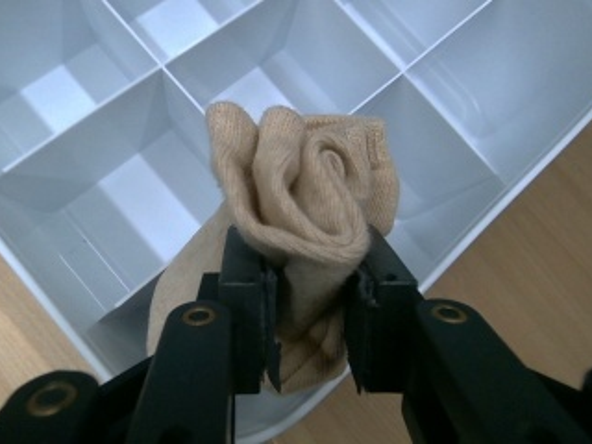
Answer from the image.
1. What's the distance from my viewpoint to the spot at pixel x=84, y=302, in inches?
about 5.6 in
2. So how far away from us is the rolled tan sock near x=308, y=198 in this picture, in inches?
about 3.3 in
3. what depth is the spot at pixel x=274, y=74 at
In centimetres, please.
about 22.2 cm
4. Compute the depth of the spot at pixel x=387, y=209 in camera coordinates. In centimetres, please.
about 9.6 cm
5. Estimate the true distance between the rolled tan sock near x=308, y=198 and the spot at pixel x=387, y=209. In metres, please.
about 0.023 m
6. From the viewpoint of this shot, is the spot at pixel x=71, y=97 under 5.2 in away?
no
